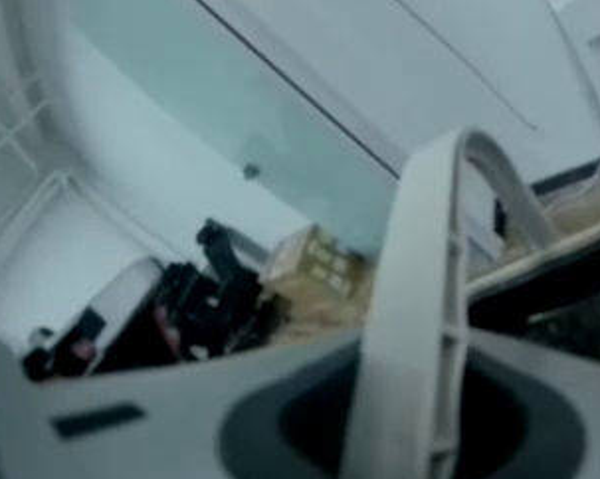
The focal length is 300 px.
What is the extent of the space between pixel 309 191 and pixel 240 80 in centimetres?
64.3

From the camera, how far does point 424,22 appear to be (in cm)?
71.1

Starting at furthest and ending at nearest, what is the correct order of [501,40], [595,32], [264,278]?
[264,278]
[501,40]
[595,32]

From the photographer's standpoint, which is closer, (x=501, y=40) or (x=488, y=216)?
(x=501, y=40)

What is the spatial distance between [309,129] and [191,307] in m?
2.83

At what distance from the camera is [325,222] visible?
1.74 meters

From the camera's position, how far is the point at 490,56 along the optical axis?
679mm

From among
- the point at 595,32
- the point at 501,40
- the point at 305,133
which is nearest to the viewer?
the point at 595,32

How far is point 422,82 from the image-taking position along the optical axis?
88.5 centimetres

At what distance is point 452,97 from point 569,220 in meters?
0.70

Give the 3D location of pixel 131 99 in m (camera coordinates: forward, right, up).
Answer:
(2.429, -1.516, 1.106)

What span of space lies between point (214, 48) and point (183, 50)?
0.20m

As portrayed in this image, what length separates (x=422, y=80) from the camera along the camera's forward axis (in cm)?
87.8

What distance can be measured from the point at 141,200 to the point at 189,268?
1.18 metres

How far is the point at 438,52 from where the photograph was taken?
30.08 inches

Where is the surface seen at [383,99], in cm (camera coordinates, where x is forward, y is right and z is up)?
(96.8, 27.8, 50.0)

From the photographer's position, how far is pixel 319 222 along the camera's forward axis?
5.845 ft

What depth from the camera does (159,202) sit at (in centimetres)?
371.0

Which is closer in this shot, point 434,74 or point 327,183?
point 434,74

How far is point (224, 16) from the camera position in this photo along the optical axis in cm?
76.3

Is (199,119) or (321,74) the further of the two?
(199,119)

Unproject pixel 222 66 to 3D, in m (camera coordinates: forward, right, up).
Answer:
(0.977, -0.302, 0.584)

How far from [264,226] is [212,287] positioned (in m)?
1.25
